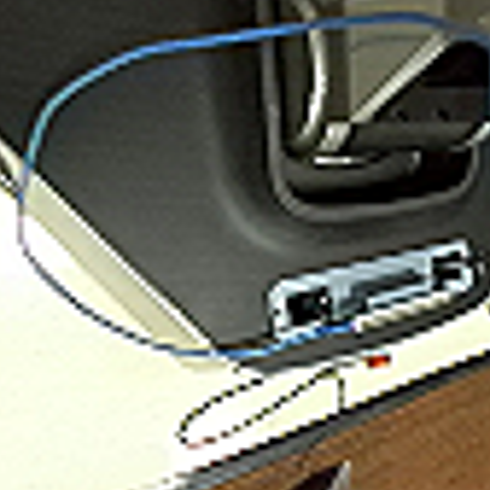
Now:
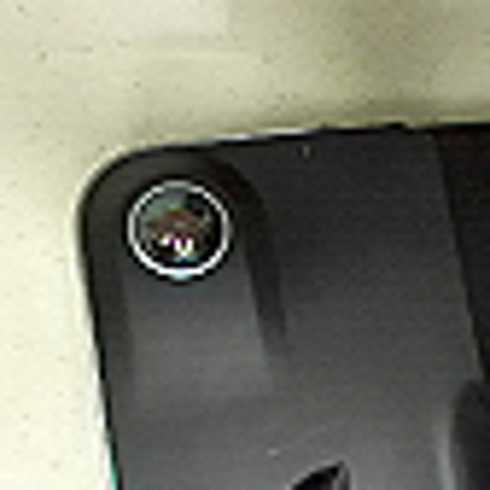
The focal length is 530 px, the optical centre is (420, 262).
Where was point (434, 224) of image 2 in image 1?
out of view
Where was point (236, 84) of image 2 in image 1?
out of view
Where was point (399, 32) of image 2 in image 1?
out of view
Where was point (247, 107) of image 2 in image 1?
out of view
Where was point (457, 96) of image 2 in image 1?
out of view
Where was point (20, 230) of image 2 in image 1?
out of view
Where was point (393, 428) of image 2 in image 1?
out of view
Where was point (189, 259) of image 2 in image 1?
out of view
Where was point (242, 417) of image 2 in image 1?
out of view
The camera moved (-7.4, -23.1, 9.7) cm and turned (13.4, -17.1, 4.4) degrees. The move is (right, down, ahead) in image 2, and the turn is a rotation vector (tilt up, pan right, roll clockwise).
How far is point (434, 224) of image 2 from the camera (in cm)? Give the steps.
Match in image 1: out of view, so can't triangulate
Estimated depth ≈ 36.2 cm
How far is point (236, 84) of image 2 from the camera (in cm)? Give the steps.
Match in image 1: out of view, so can't triangulate
Estimated depth ≈ 60.2 cm
